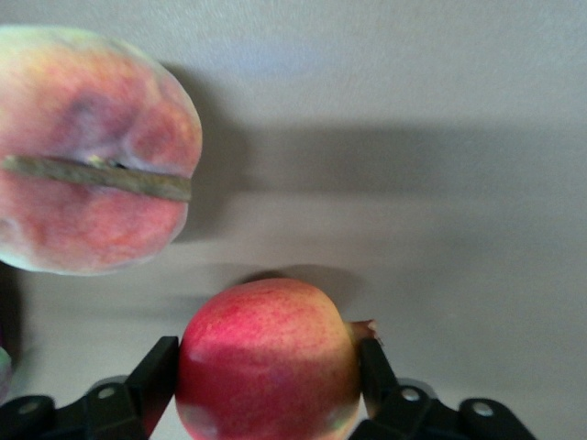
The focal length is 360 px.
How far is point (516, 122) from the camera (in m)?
0.151
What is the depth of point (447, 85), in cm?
14.6
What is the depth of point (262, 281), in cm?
15.9
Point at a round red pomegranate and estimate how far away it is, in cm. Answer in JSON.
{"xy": [271, 358], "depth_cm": 12.5}
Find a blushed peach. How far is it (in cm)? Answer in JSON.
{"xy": [88, 173], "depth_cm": 9.7}
